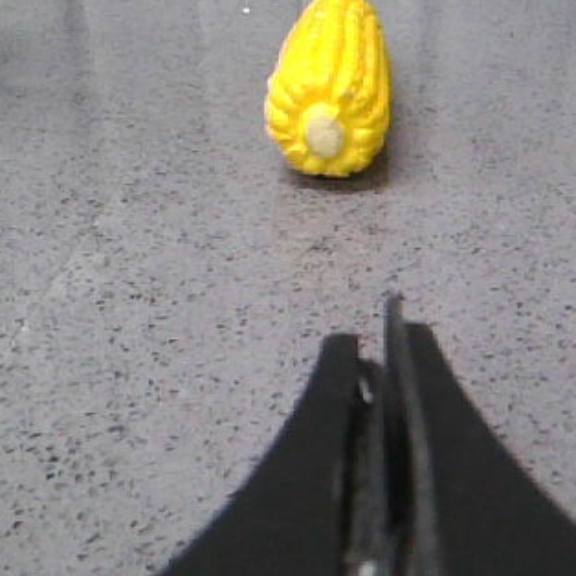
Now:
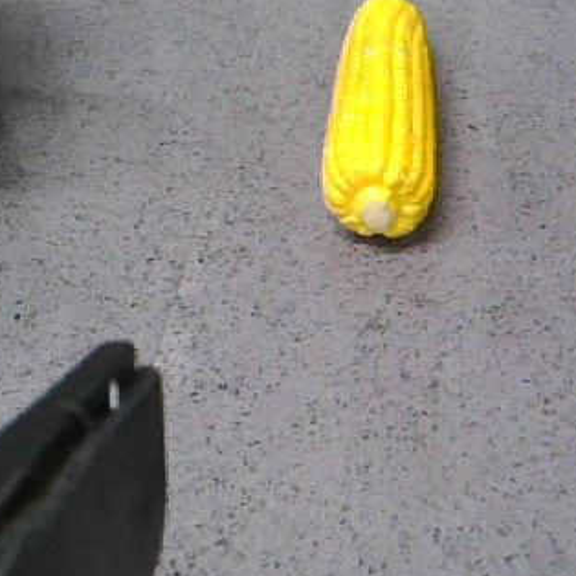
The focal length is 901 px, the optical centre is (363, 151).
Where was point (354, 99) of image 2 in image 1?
[303, 41]
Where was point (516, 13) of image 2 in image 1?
[473, 40]
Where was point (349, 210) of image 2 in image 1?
[294, 135]
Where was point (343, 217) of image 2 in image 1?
[288, 146]
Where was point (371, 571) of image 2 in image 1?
hidden
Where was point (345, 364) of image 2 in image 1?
[284, 277]
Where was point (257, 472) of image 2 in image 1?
[170, 366]
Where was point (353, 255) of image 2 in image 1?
[298, 197]
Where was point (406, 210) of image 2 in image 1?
[357, 135]
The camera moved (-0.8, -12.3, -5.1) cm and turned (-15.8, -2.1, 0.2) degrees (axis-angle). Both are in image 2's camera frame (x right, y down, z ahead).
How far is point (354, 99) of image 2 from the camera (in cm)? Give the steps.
In image 1: (303, 41)
Lens distortion: small
Corrected for the turn = (303, 41) rotated by (15.8, 2.1, -0.2) degrees = (332, -226)
Parallax in y = -226 − 99 = -325 px
Pixels from centre = -226 − 151 = -377 px
Depth = (focal length × move down − pixels from centre × move ahead) / parallax = (901 × (-12.3) − (-377) × (-5.1)) / (-325) = (-11082.3 − 1922.7) / (-325) = -13005 / (-325) = 40.0 cm
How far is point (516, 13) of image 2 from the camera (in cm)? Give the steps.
In image 1: (473, 40)
Lens distortion: small
Corrected for the turn = (473, 40) rotated by (15.8, 2.1, -0.2) degrees = (516, -230)
Parallax in y = -230 − 13 = -243 px
Pixels from centre = -230 − 151 = -381 px
Depth = (focal length × move down − pixels from centre × move ahead) / parallax = (901 × (-12.3) − (-381) × (-5.1)) / (-243) = (-11082.3 − 1943.1) / (-243) = -13025.4 / (-243) = 53.6 cm
